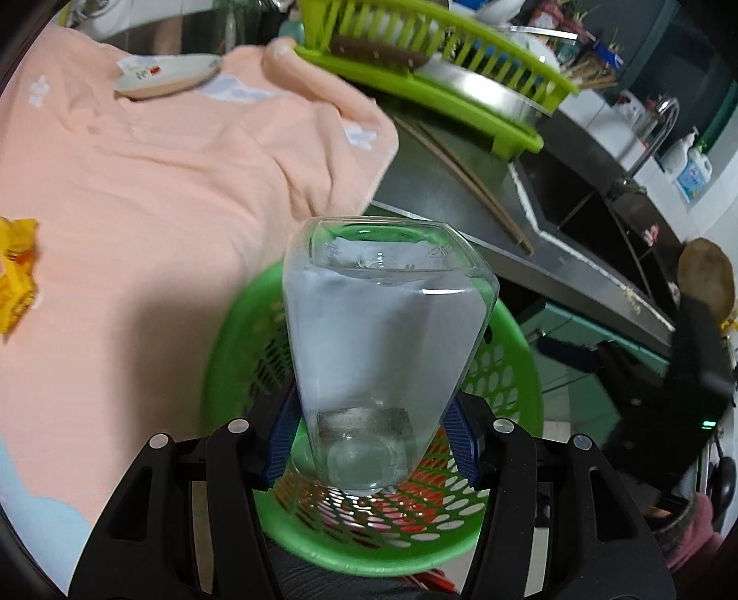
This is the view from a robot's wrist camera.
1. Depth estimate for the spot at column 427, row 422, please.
0.094 meters.
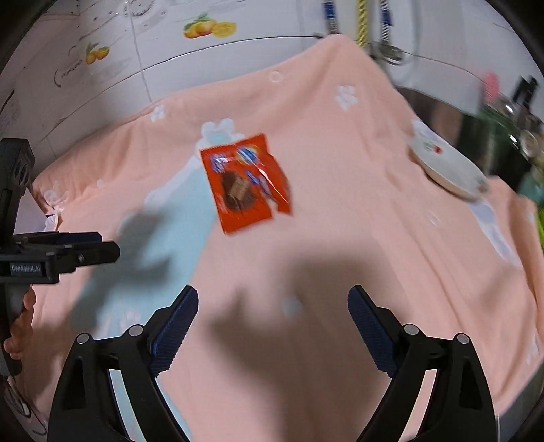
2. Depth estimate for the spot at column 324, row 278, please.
0.183 meters.
